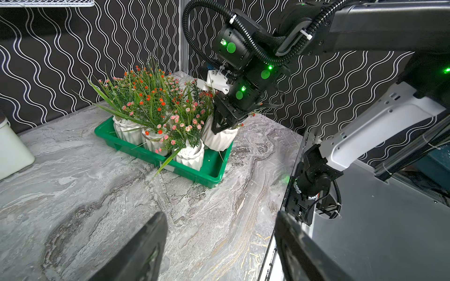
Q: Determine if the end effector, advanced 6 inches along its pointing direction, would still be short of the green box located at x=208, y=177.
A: Yes.
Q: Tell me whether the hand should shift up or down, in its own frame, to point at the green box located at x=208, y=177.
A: Down.
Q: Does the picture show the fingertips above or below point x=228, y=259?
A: Above.
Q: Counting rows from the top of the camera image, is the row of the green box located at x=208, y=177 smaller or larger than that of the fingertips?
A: Smaller.
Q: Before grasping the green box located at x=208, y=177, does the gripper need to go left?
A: Yes.
